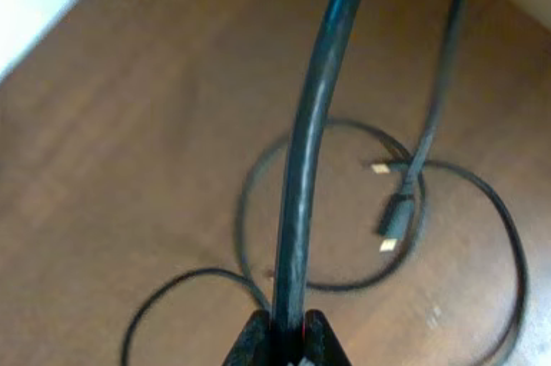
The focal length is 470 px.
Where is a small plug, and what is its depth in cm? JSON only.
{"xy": [400, 205], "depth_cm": 43.1}
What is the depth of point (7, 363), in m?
0.452
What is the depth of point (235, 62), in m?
0.472
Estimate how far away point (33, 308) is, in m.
0.458
